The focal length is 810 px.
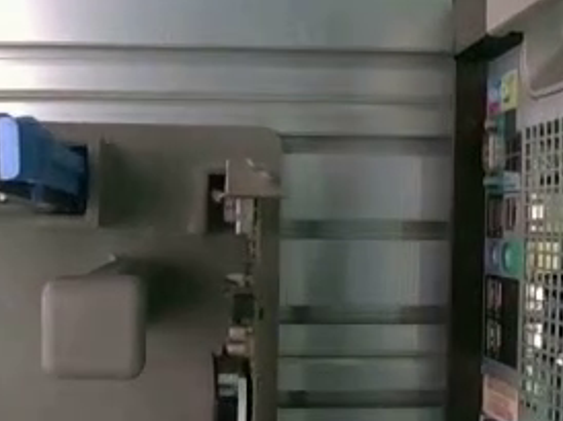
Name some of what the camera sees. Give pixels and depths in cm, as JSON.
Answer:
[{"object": "gpu", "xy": [231, 366], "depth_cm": 30.0}, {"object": "holder tray", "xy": [161, 220], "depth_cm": 36.7}]

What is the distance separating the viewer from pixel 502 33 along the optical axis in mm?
330

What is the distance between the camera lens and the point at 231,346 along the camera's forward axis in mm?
306

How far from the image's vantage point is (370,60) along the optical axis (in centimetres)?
38.3

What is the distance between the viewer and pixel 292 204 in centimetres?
37.9

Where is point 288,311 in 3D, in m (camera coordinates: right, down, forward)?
(0.003, 0.047, 0.379)

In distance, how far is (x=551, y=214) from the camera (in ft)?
1.01

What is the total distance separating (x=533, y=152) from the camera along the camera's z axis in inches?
12.77

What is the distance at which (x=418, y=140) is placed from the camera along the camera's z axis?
385 mm

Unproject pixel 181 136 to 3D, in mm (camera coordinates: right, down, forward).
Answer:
(-46, -33, 369)

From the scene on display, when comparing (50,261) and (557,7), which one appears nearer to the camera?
(557,7)

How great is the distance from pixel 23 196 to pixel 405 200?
0.20m

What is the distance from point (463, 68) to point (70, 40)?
178 mm

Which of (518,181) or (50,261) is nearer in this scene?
(518,181)

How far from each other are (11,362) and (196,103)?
14.6cm

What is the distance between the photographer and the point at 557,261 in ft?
0.98

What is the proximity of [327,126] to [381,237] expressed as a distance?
5.7 cm

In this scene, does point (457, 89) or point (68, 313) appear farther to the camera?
point (457, 89)
